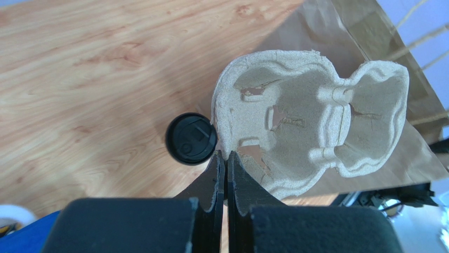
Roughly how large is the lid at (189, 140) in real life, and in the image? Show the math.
Real span: about 8.3 cm
Endpoints: (182, 162), (199, 114)
Span in pixels = sqrt((199 - 182)^2 + (162 - 114)^2) = 51 px
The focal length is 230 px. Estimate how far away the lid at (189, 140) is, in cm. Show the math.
Distance from the camera = focal length * real span / span in pixels = 230 * 8.3 / 51 = 37.4 cm
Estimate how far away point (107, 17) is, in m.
0.443
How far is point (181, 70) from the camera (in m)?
0.490
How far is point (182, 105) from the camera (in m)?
0.480
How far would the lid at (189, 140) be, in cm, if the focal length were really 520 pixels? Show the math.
Distance from the camera = focal length * real span / span in pixels = 520 * 8.3 / 51 = 84.6 cm
